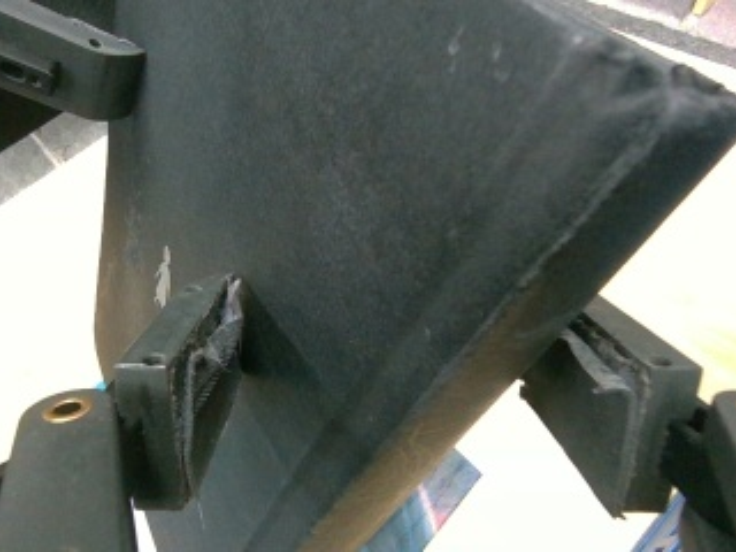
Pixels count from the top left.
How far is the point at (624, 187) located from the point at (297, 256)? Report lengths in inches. ~1.8 inches
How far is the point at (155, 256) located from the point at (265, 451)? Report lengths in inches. ~2.9 inches
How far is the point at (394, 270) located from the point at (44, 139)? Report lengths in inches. ~64.8 inches
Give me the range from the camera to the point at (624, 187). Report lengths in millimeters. The depth is 46 millimeters.
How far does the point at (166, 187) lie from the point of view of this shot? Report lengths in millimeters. 118 millimeters.
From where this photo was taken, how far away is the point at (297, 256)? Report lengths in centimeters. That's 7.6 centimeters.
